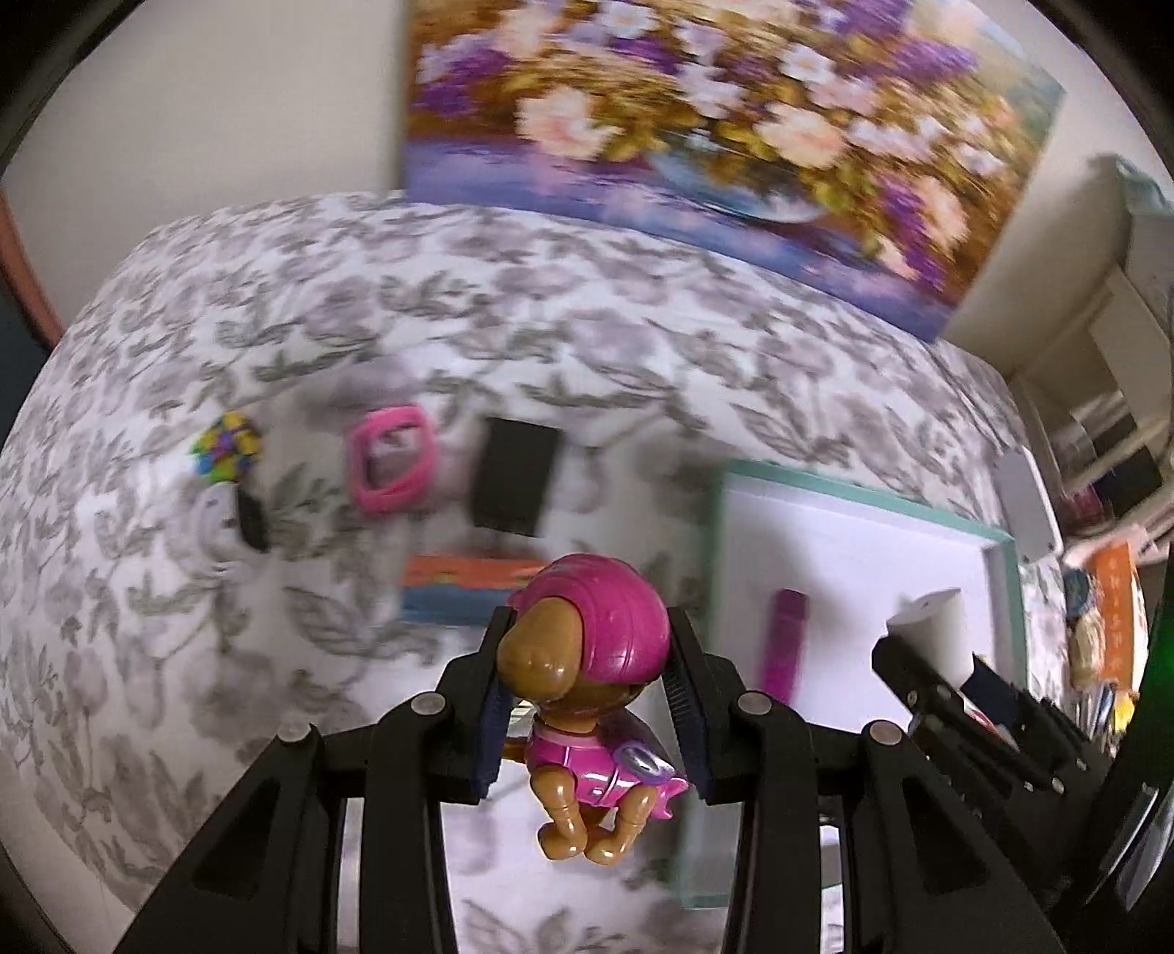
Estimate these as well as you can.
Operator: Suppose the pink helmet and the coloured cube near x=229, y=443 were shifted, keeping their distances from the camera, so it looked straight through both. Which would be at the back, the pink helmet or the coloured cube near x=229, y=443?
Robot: the coloured cube
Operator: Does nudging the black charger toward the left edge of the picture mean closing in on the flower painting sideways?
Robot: no
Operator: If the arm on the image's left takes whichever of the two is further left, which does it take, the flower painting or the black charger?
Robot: the black charger
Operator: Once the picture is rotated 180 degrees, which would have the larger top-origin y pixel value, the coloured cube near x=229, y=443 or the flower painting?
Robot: the flower painting
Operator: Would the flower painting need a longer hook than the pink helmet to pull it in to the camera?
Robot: yes
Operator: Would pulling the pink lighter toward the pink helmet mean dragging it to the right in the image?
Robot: no
